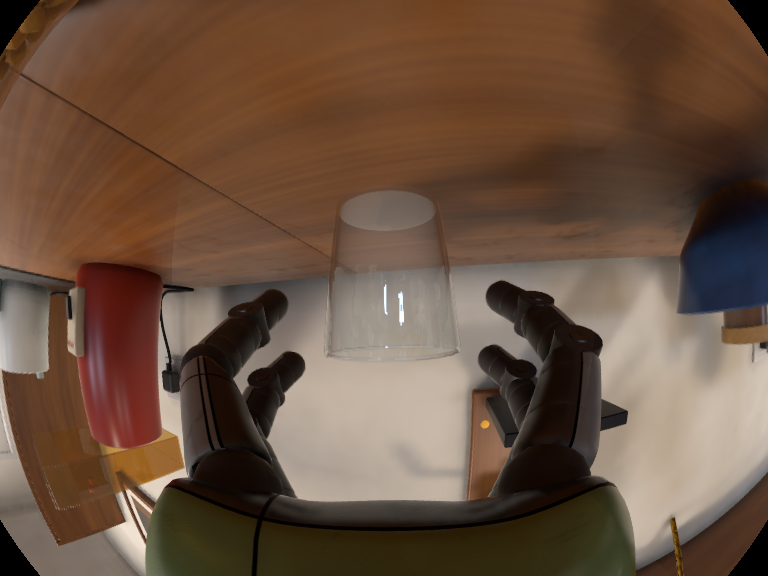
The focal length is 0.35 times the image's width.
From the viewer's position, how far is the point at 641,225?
0.148 metres

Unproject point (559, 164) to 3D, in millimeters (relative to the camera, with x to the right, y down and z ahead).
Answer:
(79, -56, 95)

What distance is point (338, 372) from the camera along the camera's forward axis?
32.1 cm

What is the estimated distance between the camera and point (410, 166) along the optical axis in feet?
0.352

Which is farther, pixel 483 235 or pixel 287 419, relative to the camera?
pixel 287 419

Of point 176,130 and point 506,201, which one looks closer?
point 176,130

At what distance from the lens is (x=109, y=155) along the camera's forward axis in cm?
6.0

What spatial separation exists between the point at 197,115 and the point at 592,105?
13.1 centimetres

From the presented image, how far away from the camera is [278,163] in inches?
3.86

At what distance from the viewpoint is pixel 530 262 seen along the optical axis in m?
0.287

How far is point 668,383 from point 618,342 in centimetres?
13.0

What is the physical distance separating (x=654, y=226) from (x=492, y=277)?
7.46 inches

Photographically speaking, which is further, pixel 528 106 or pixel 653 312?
pixel 653 312

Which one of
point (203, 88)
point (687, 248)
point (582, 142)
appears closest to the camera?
point (203, 88)

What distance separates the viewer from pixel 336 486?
0.981 feet

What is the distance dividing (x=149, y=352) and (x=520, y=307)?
384 millimetres

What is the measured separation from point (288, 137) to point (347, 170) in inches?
1.26

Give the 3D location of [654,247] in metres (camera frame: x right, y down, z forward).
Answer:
(0.315, -0.047, 0.200)

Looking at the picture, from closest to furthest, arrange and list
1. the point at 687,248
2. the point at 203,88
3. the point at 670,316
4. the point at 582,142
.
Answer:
the point at 203,88 → the point at 582,142 → the point at 687,248 → the point at 670,316

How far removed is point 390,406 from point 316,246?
20.5 centimetres

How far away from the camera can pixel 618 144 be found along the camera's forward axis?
71mm

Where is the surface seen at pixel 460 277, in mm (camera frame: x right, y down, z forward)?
(88, -12, 304)

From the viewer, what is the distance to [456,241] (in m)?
0.212
